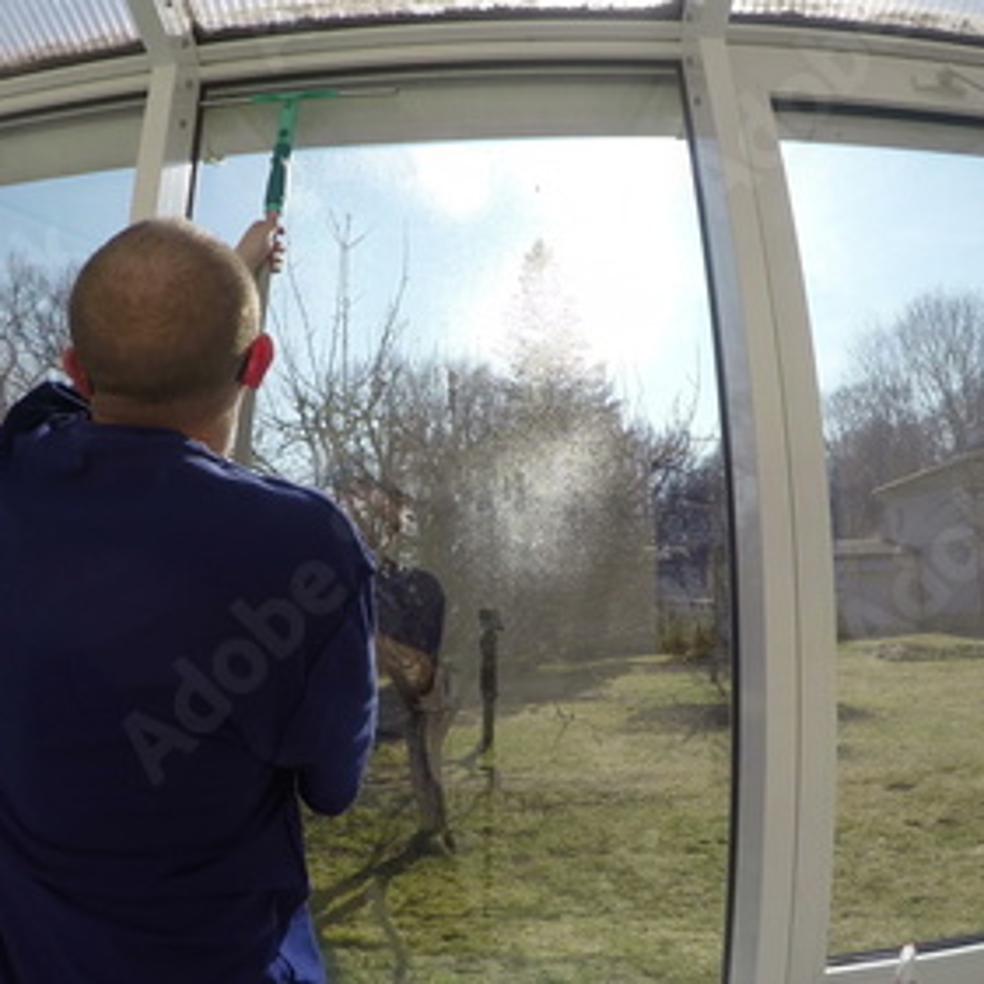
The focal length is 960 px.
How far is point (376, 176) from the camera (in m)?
1.848
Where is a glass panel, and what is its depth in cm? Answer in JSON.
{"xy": [520, 516], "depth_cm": 177.0}
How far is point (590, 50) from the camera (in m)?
1.738
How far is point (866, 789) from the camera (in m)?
1.724
